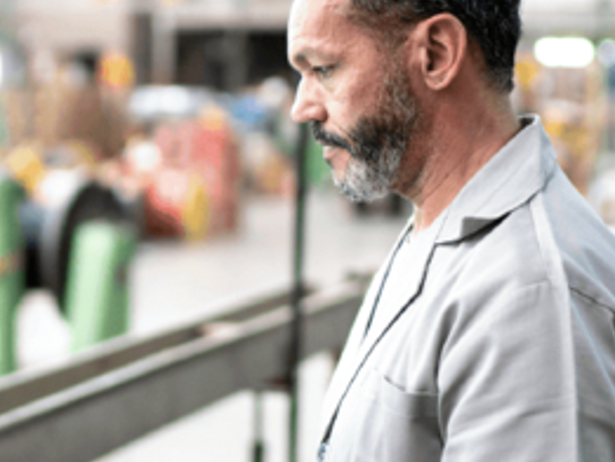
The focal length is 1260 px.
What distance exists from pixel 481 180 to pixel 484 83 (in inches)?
4.5

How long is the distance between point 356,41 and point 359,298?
2955 millimetres

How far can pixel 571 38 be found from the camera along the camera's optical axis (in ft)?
59.8

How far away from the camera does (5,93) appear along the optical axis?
1412 centimetres

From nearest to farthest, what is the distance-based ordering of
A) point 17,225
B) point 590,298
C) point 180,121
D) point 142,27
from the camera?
point 590,298 < point 17,225 < point 180,121 < point 142,27

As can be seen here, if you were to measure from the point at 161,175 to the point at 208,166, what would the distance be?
0.72 meters

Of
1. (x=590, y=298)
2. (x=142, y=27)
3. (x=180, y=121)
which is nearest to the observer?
(x=590, y=298)

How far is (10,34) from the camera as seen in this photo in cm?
2156

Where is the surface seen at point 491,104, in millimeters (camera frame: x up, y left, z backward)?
(141, -206, -1403)

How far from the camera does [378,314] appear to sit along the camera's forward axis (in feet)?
4.72

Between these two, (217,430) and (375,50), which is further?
(217,430)

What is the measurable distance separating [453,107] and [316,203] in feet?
52.8

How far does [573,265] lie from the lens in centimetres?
125

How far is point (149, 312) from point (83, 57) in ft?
46.6

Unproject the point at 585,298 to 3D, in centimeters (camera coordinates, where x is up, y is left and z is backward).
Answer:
(-7, -27, -124)

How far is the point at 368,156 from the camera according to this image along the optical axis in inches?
55.2

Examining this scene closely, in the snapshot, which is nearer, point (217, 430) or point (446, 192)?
point (446, 192)

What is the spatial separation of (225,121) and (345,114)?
532 inches

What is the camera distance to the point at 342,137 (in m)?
1.40

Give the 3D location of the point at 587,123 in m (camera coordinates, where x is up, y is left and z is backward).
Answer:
(1.20, -3.14, -14.00)

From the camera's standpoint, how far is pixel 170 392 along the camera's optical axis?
306 cm

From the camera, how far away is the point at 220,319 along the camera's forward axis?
12.2 ft

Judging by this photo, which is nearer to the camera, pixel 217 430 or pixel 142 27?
pixel 217 430
